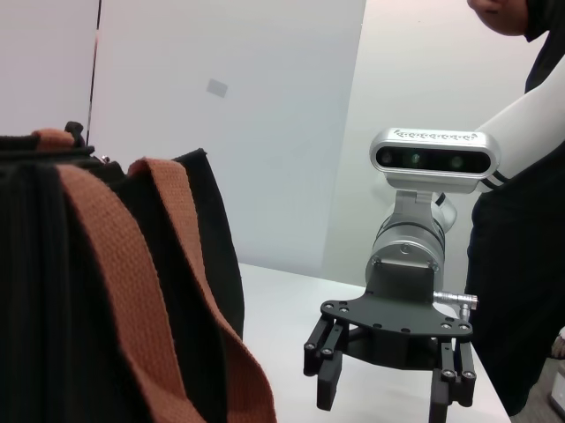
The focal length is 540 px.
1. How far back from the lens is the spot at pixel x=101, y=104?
Approximately 887 mm
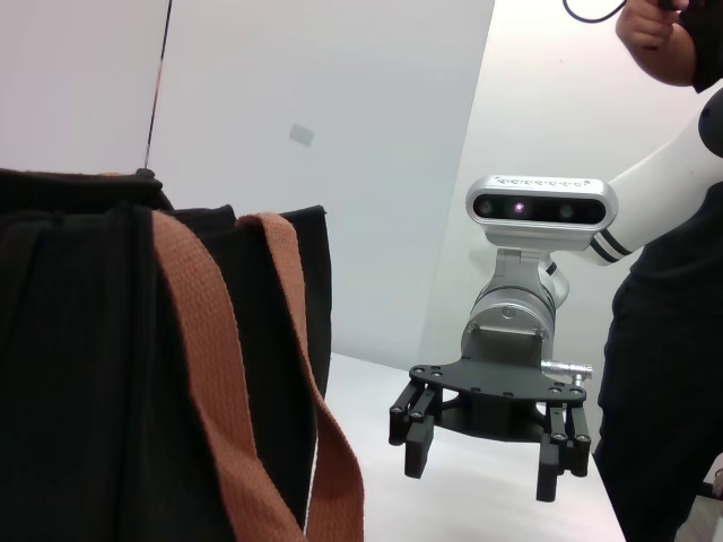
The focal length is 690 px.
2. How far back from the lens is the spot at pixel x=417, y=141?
Approximately 917 mm
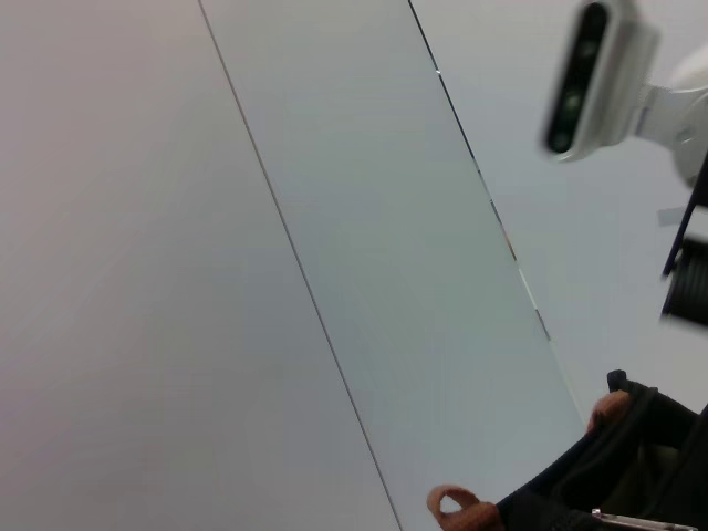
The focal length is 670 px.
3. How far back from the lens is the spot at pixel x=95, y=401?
Approximately 467 mm
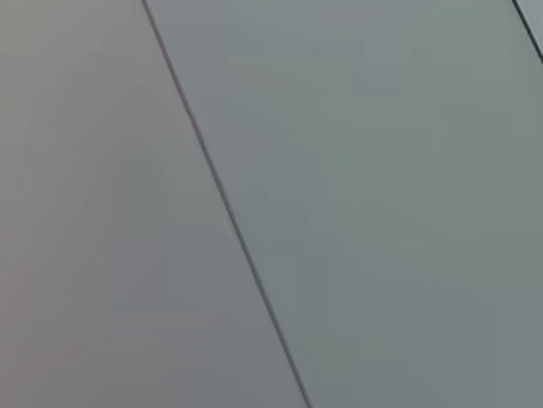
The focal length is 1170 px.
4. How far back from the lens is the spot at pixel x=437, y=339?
Approximately 738 mm
